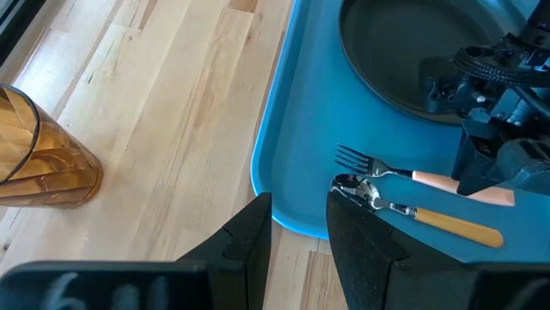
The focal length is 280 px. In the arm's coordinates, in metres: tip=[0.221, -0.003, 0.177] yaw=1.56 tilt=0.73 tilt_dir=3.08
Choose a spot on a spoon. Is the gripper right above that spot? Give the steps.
Spoon: pixel (412, 211)
Going straight down, the gripper lands at: (279, 245)
Gap right in the image ≈ 0.145 m
Gap up in the image ≈ 0.035 m
Image right, in the arm's axes = (cos(yaw), sin(yaw)) = (cos(1.56), sin(1.56)) = (0.011, 1.000)
Image up, in the arm's axes = (-sin(yaw), cos(yaw)) = (-1.000, 0.011)
Move = gap right × image right + gap up × image up = 0.145 × (0.011, 1.000) + 0.035 × (-1.000, 0.011) = (-0.033, 0.145) m
Target = tip + move = (0.221, -0.003) + (-0.033, 0.145) = (0.188, 0.142) m
Length of the move = √((-0.033)² + 0.145²) = 0.149 m
Lined up (within 0.02 m)? 0.149 ≥ 0.02, so no
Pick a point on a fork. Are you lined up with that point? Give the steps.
Fork: pixel (385, 170)
Going straight down, the gripper lands at: (279, 245)
Gap right in the image ≈ 0.122 m
Gap up in the image ≈ 0.082 m
Image right, in the arm's axes = (cos(yaw), sin(yaw)) = (cos(1.56), sin(1.56)) = (0.011, 1.000)
Image up, in the arm's axes = (-sin(yaw), cos(yaw)) = (-1.000, 0.011)
Move = gap right × image right + gap up × image up = 0.122 × (0.011, 1.000) + 0.082 × (-1.000, 0.011) = (-0.081, 0.123) m
Target = tip + move = (0.221, -0.003) + (-0.081, 0.123) = (0.140, 0.120) m
Length of the move = √((-0.081)² + 0.123²) = 0.147 m
Lined up (within 0.02 m)? 0.147 ≥ 0.02, so no
